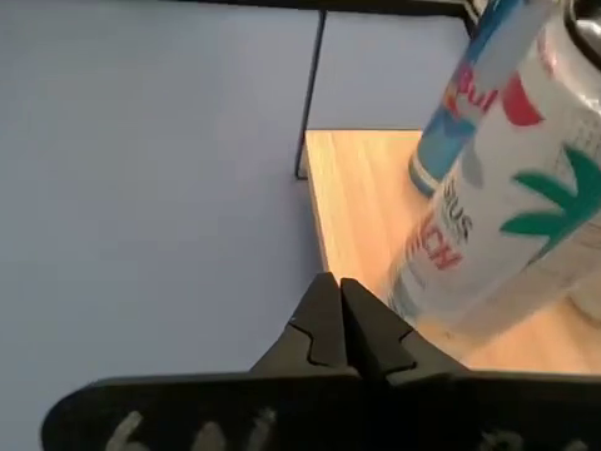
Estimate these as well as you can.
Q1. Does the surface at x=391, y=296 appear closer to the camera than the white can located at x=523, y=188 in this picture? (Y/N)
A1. N

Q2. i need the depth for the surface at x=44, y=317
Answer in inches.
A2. 9 in

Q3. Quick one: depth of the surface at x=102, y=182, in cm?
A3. 29 cm

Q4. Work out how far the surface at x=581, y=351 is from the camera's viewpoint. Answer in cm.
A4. 22 cm

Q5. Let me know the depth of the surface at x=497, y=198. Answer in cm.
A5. 12 cm

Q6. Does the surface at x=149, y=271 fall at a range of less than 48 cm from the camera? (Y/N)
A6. Y

